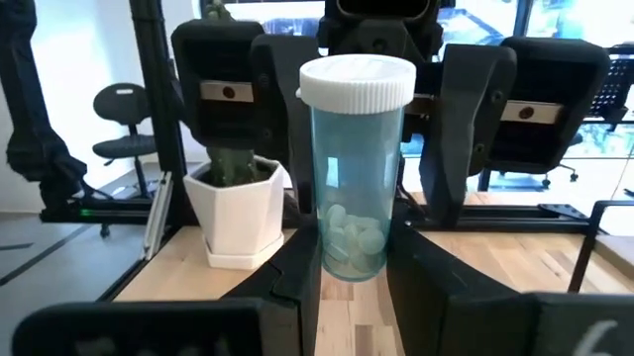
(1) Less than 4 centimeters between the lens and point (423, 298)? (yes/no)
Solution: no
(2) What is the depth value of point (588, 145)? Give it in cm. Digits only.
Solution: 319.0
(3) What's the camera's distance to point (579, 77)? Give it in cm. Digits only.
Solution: 13.9
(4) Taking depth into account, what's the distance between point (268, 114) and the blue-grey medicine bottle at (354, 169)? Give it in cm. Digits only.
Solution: 7.9
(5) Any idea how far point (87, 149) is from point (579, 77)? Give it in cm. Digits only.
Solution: 336.3
